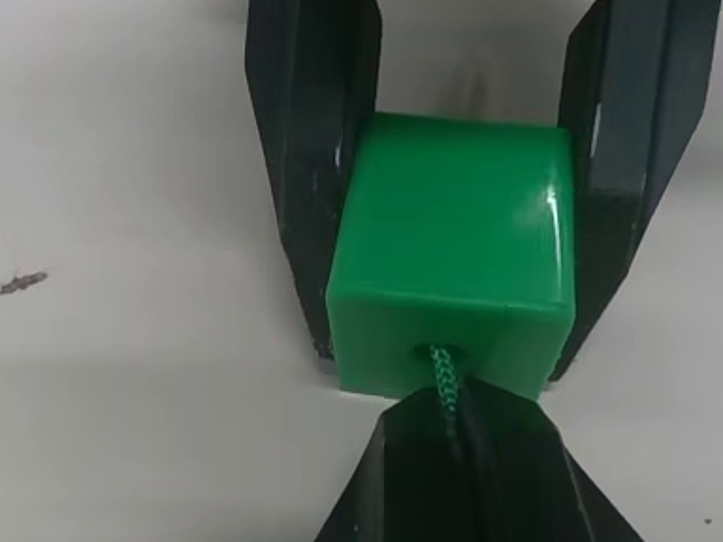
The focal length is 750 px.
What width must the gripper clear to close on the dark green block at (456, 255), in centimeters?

Just about 2.9 centimeters.

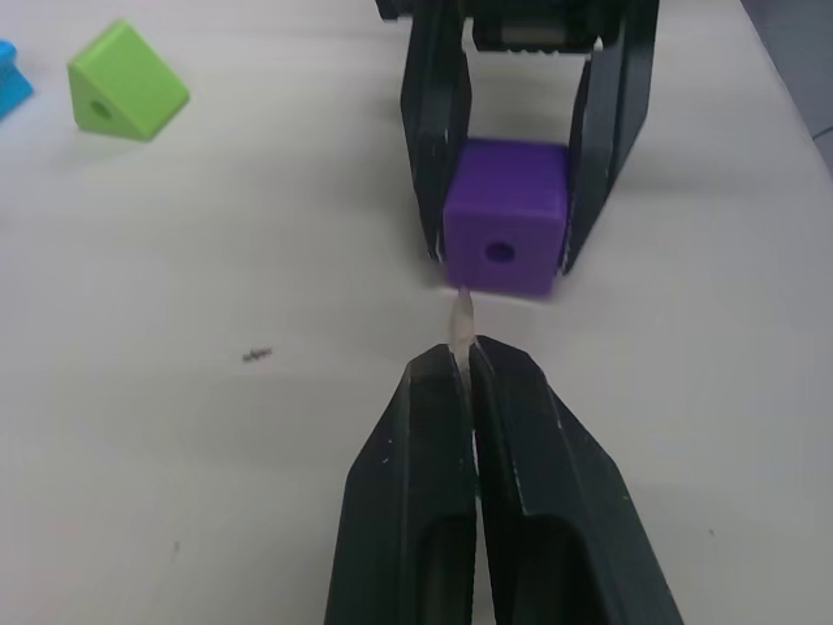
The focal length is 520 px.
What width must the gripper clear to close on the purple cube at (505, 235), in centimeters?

Just about 2.9 centimeters.

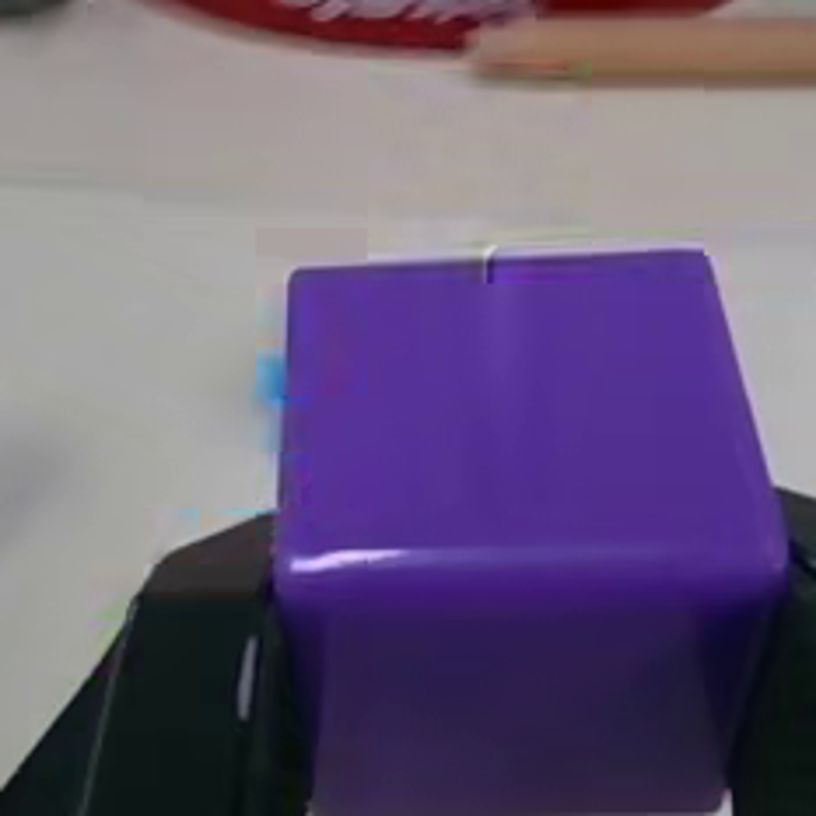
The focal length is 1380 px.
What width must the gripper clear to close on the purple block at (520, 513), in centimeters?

Just about 2.9 centimeters.

